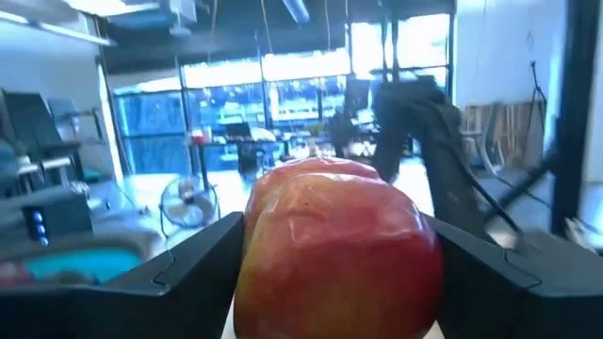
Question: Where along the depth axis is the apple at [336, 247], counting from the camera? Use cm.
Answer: 7.3 cm

